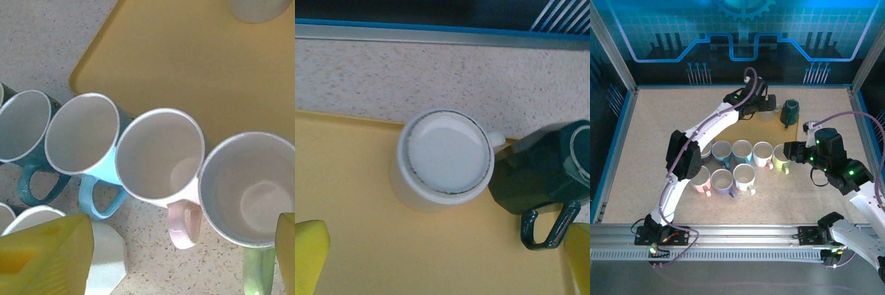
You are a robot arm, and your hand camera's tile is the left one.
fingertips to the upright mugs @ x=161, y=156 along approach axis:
21cm
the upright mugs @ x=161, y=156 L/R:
left
